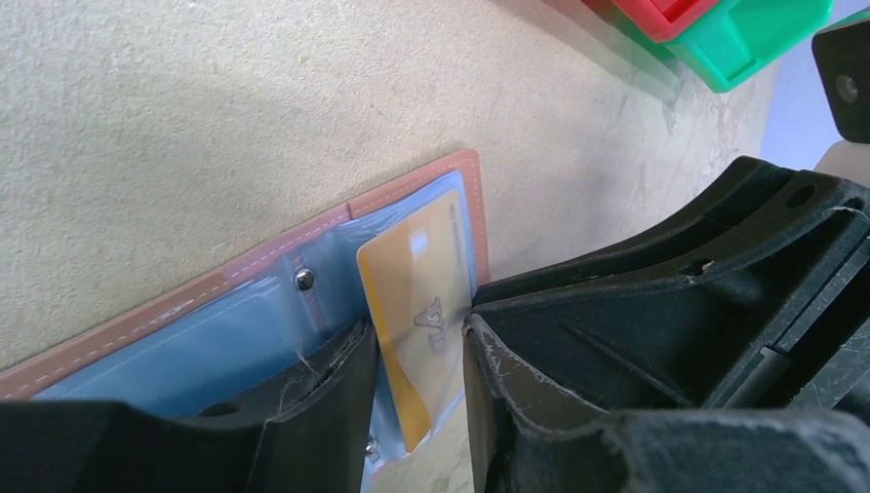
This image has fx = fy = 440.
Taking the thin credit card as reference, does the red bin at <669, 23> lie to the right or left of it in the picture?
right
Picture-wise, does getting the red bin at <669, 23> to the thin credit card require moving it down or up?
down
